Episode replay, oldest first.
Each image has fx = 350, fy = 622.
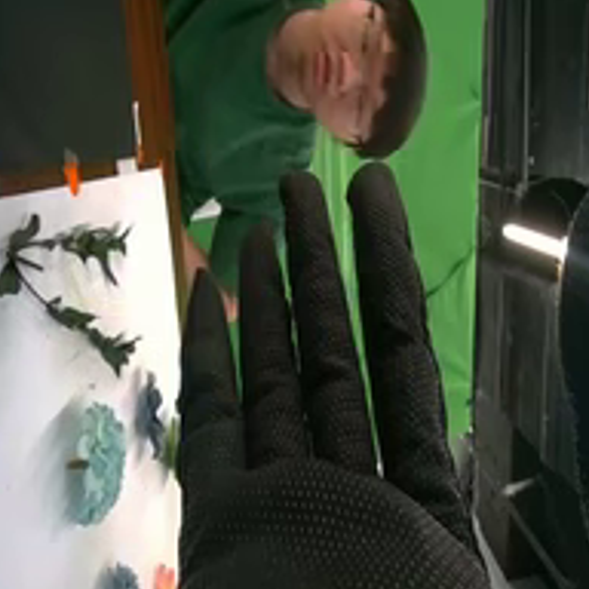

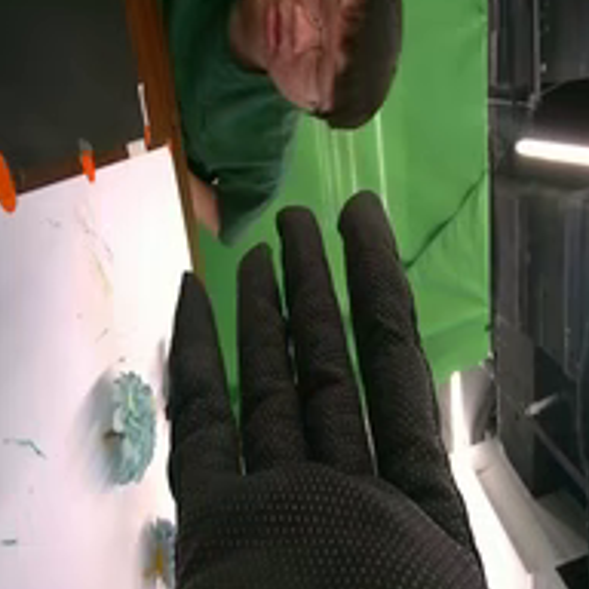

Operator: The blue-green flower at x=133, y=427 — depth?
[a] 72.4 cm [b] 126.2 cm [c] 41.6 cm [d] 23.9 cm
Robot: d
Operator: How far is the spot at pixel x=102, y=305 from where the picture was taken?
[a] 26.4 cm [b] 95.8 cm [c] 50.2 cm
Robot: a
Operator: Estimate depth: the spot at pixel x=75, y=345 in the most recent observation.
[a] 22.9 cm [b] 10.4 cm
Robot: a
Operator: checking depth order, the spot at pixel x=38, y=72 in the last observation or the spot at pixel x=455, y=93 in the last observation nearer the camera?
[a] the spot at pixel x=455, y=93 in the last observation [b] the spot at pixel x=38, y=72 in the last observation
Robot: b
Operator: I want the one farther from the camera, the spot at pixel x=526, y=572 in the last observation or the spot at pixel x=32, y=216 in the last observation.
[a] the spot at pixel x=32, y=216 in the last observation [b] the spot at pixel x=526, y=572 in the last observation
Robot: b
